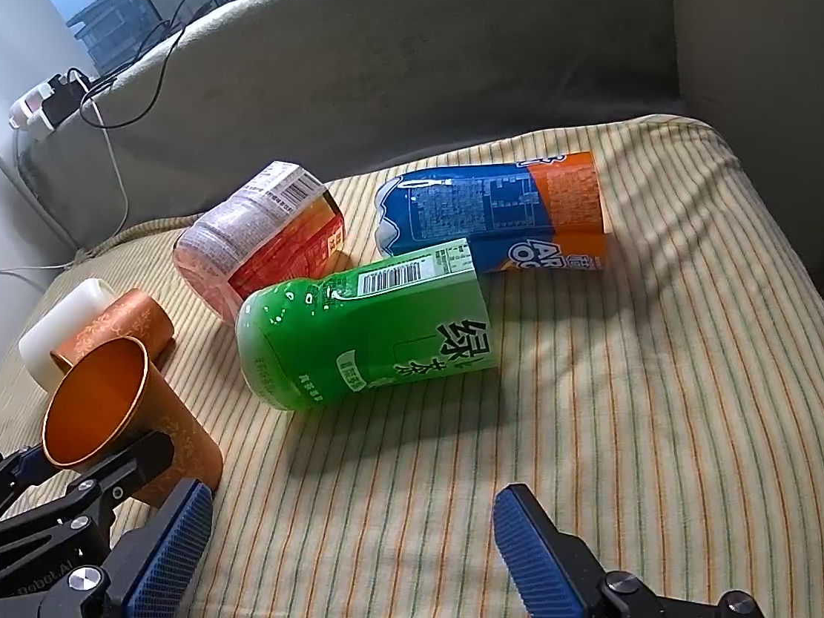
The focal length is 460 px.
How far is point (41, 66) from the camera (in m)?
0.552
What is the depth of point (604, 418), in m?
0.178
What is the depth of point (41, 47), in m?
0.538
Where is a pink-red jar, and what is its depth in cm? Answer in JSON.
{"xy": [265, 234], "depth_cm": 26.5}
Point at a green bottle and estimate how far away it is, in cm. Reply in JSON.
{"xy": [369, 338], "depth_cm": 20.0}
